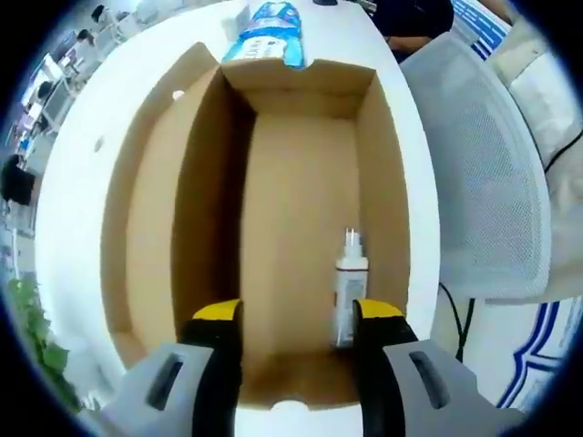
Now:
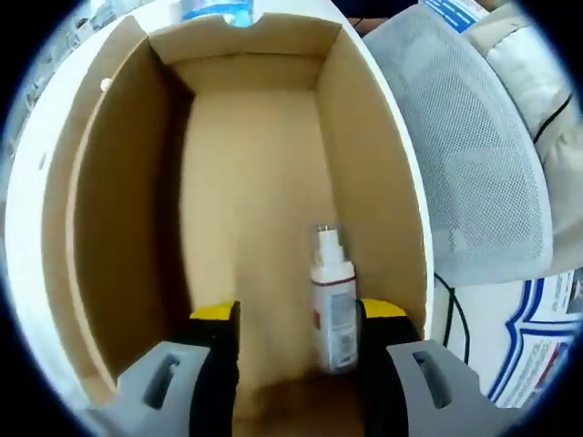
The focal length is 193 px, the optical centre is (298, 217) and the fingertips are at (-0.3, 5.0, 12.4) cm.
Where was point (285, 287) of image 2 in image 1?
[315, 270]
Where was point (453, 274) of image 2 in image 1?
[455, 285]
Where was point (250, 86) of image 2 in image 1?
[302, 112]
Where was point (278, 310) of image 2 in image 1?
[305, 288]
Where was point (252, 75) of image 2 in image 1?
[305, 104]
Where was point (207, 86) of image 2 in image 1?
[267, 108]
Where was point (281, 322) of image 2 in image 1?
[306, 297]
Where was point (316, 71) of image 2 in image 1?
[356, 105]
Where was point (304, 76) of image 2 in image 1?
[346, 109]
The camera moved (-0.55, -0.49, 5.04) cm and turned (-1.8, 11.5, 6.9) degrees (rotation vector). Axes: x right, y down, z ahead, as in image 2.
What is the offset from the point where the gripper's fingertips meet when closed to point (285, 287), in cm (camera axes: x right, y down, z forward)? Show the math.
In image 1: (315, 270)
Lens distortion: small
Corrected for the turn = (315, 270) rotated by (1.8, -11.5, -6.9) degrees = (282, 263)
Disparity in y = 263 - 287 = -24 px
Pixels from centre = 263 - 217 = 46 px
Depth = (focal length * move down - pixels from centre * move ahead) / disparity = (193 * (-0.49) - 46 * 5.04) / (-24) = (-94.57 - 231.84) / (-24) = -326.41 / (-24) = 13.6 cm
Right of the camera ≈ -1.0 cm
Down from the camera ≈ 5.2 cm
From the fingertips = (right, down, depth) - fingertips = (-1.0, 5.2, 13.6) - (-0.3, 5.0, 12.4) = (-0.7, 0.2, 1.2) cm
Between the fingers? maybe
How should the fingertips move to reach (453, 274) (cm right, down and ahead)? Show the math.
In image 1: (455, 285)
Lens distortion: too large to triangulate
Depth by eye ≈ 16.5 cm
Right of the camera ≈ 18.2 cm
Down from the camera ≈ 6.8 cm
From the fingertips = (right, down, depth) - fingertips = (18.2, 6.8, 16.5) - (-0.3, 5.0, 12.4) = (18.5, 1.8, 4.1) cm
Between the fingers? no
